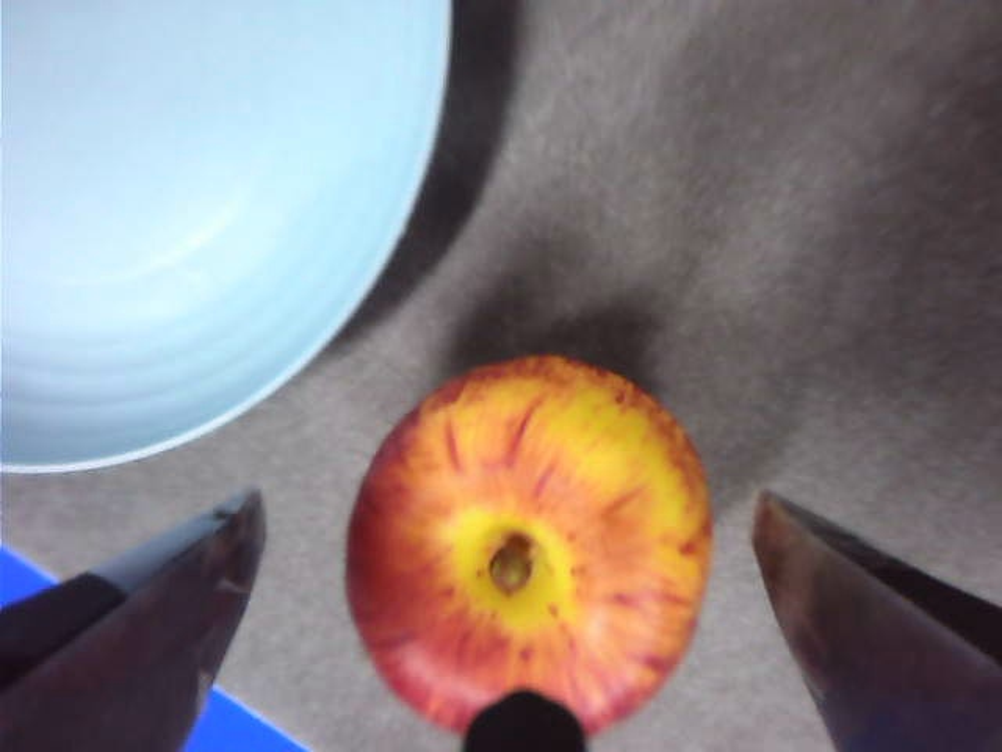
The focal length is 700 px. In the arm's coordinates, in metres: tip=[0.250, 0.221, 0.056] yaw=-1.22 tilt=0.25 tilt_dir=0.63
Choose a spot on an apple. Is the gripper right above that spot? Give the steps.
Apple: at (529, 528)
Spot straight below the gripper: (512, 510)
Error right in the picture ≈ 0.004 m
Error up in the picture ≈ 0.003 m
Picture right, in the arm's axes = (cos(yaw), sin(yaw)) = (cos(-1.22), sin(-1.22)) = (0.344, -0.939)
Picture up, in the arm's axes = (-sin(yaw), cos(yaw)) = (0.939, 0.344)
Move = error right * picture right + error up * picture up = 0.004 * (0.344, -0.939) + 0.003 * (0.939, 0.344) = (0.004, -0.003) m
Target = tip + move = (0.250, 0.221) + (0.004, -0.003) = (0.254, 0.218) m
Distance to move = sqrt(0.004^2 + (-0.003)^2) = 0.005 m
Lined up (within 0.02 m)? 0.005 < 0.02, so yes
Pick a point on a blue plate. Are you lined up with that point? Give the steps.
Blue plate: at (216, 160)
Spot straight below the gripper: (512, 510)
Error right in the picture ≈ -0.075 m
Error up in the picture ≈ 0.070 m
Picture right, in the arm's axes = (cos(yaw), sin(yaw)) = (cos(-1.22), sin(-1.22)) = (0.344, -0.939)
Picture up, in the arm's axes = (-sin(yaw), cos(yaw)) = (0.939, 0.344)
Move = error right * picture right + error up * picture up = -0.075 * (0.344, -0.939) + 0.070 * (0.939, 0.344) = (0.040, 0.095) m
Target = tip + move = (0.250, 0.221) + (0.040, 0.095) = (0.290, 0.316) m
Distance to move = sqrt(0.040^2 + 0.095^2) = 0.103 m
Lined up (within 0.02 m)? 0.103 >= 0.02, so no
